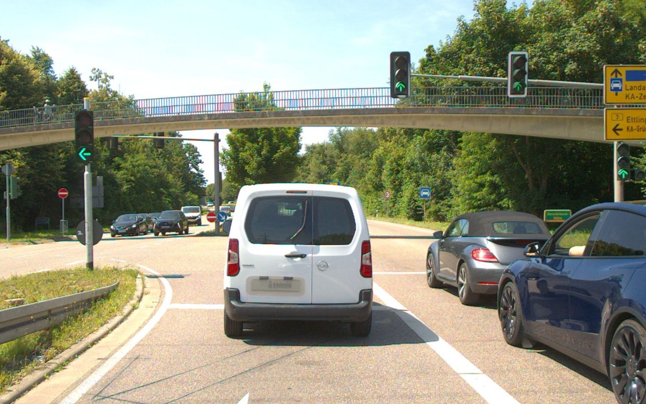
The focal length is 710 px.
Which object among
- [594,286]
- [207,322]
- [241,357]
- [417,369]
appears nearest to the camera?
[594,286]

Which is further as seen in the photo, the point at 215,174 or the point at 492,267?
the point at 215,174

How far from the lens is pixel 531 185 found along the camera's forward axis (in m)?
41.8

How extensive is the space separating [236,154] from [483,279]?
3842cm

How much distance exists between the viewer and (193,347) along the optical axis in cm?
784

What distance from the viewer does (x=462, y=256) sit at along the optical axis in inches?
440

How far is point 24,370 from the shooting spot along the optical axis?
6.36 meters

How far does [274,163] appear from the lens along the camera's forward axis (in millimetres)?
47756

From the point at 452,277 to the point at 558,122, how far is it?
79.3 ft

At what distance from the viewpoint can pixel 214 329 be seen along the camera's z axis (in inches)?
346

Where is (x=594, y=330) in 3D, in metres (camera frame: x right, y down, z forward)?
(2.37, 1.07, 6.24)

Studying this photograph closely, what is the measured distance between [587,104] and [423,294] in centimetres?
2695

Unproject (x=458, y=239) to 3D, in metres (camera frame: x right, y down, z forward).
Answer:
(2.38, 0.63, 12.53)

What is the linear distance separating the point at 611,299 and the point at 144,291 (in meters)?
8.88

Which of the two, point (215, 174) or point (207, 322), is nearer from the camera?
point (207, 322)

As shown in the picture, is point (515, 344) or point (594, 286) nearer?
point (594, 286)

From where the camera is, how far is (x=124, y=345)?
7903 millimetres

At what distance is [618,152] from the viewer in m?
47.8

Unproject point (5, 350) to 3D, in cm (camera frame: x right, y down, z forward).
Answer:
(-305, 136, 678)

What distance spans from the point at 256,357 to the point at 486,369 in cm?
245

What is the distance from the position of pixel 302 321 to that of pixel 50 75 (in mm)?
73268

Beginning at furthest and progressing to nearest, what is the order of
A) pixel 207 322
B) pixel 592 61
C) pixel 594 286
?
1. pixel 592 61
2. pixel 207 322
3. pixel 594 286

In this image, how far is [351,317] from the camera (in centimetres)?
793
